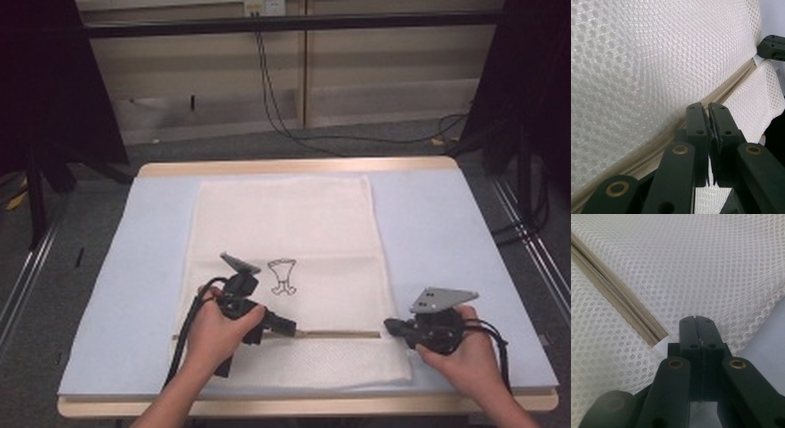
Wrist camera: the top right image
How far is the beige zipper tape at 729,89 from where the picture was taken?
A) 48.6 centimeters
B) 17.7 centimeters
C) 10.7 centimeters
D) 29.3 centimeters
B)
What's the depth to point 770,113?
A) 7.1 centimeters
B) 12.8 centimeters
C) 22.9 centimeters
C)
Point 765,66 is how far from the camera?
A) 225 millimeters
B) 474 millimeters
A)
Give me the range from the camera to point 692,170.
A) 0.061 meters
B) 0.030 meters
A)
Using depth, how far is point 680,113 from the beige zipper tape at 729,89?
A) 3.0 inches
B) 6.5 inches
A)
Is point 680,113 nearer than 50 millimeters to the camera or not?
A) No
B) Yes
A)
